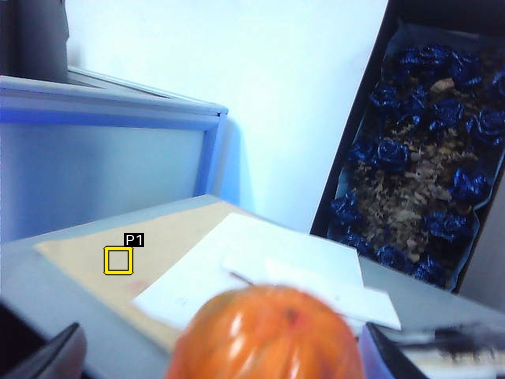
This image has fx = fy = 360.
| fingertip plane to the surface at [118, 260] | 14.1 centimetres |
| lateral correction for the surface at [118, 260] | Left |
